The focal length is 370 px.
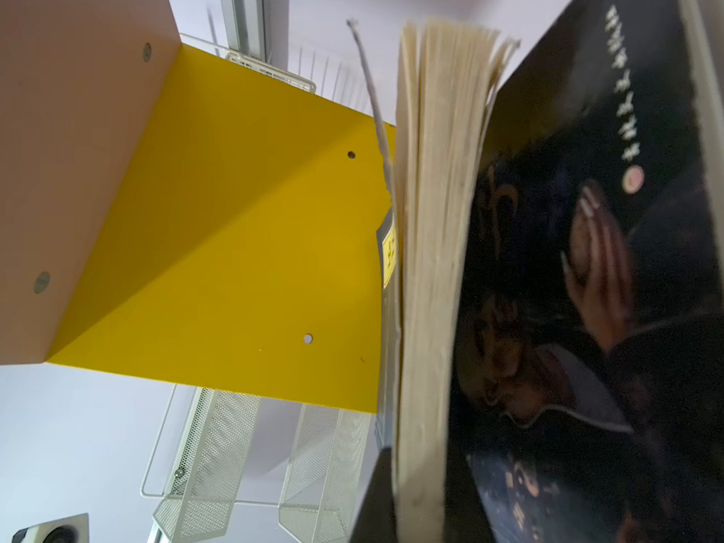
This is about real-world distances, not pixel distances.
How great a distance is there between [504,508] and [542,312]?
0.201 ft

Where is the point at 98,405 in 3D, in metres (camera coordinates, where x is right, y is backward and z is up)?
(-0.391, -0.641, -0.189)

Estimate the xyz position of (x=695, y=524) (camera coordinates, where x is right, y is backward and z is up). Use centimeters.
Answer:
(5.9, -5.8, -4.2)

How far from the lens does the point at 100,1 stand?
0.181 m

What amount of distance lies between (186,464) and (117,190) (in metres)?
0.520

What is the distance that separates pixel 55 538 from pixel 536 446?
377mm

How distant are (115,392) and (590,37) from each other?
2.442ft

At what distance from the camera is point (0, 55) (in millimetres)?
142

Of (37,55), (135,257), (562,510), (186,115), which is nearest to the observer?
(562,510)

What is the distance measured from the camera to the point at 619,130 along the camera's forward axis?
0.074 m

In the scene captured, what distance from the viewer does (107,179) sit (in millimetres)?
227

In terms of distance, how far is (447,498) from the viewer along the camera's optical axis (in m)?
0.074

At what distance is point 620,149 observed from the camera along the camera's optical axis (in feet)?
0.244

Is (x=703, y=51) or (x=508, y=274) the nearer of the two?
(x=703, y=51)

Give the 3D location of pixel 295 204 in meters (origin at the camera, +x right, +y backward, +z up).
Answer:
(-0.042, -0.261, 0.044)

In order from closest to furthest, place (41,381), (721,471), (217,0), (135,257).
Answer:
1. (721,471)
2. (135,257)
3. (217,0)
4. (41,381)

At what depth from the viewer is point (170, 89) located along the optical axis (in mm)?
258

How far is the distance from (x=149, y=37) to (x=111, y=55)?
0.037 m

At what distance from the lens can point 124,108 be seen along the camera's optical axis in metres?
0.223

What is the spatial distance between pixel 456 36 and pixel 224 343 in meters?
0.211

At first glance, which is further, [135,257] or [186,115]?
[186,115]

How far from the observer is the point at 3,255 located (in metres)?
0.172
